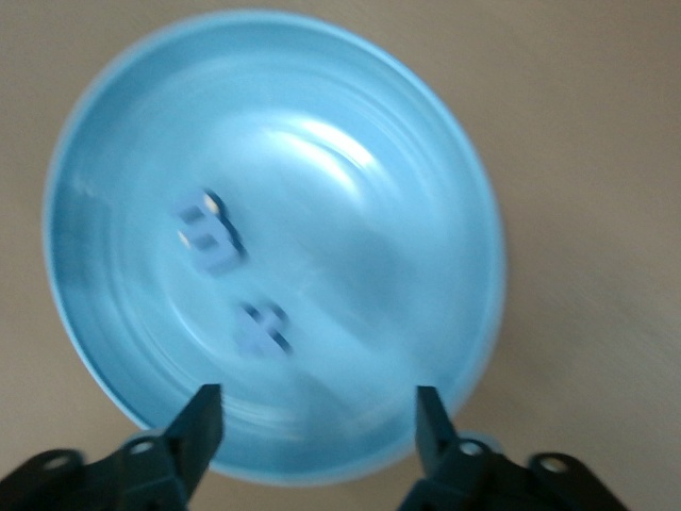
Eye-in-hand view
Input: sideways offset the blue plate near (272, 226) vs gripper
Output: left by 2.2 cm
Input: In the gripper's frame of reference, is the blue plate up or down from the jaws' axis, and how much?
Output: up by 7.5 cm
Input: How far forward must the end effector still travel before its fingertips draw level with the blue plate?
Output: 2.8 cm
